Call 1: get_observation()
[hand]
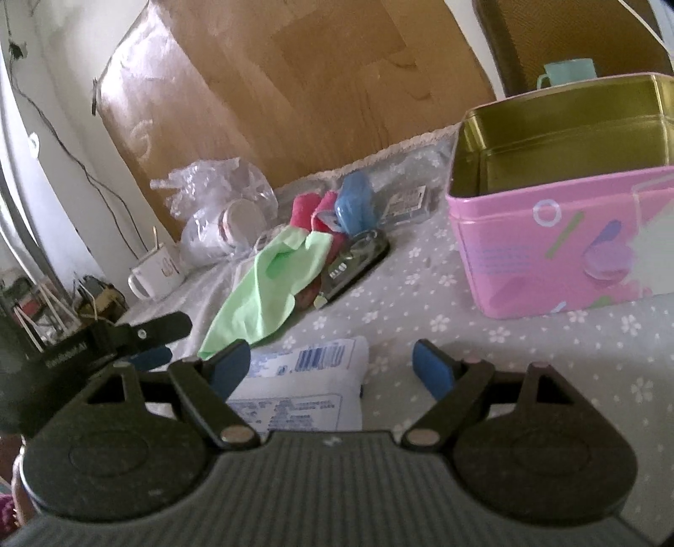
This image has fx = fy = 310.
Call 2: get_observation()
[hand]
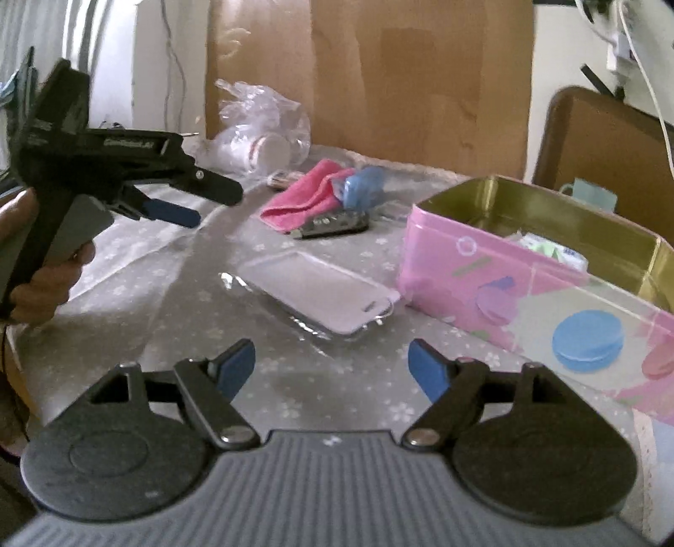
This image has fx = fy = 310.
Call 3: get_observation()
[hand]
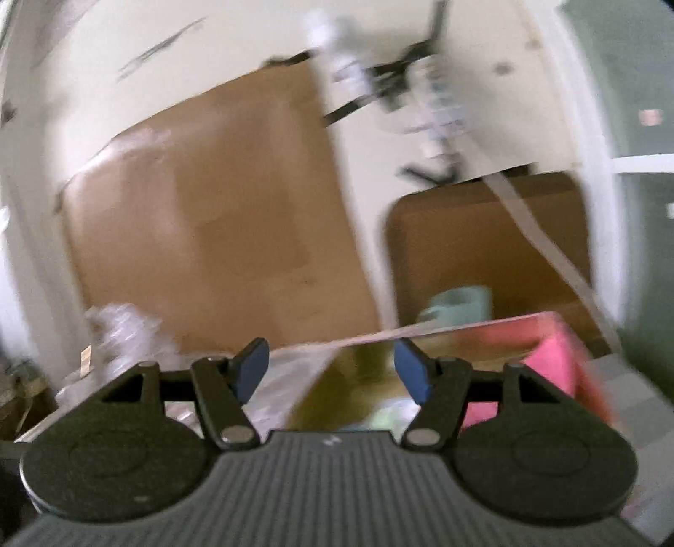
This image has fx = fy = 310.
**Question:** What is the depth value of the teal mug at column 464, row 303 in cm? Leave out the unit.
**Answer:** 40.4

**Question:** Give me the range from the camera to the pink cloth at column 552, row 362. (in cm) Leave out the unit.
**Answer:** 27.3

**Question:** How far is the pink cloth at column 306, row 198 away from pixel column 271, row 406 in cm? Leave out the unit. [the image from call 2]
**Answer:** 28.6

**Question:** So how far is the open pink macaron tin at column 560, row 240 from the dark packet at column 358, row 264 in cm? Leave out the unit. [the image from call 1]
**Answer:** 16.5

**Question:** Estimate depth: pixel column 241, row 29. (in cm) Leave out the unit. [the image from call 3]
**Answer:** 42.2

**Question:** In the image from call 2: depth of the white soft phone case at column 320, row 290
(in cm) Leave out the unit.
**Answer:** 23.0

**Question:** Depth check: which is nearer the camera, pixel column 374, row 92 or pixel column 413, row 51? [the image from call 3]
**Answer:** pixel column 413, row 51

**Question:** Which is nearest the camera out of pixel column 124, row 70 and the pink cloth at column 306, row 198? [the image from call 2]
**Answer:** pink cloth at column 306, row 198

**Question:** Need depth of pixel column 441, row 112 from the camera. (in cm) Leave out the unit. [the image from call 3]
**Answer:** 35.1

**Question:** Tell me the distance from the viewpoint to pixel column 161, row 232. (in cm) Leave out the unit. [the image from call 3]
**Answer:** 52.2

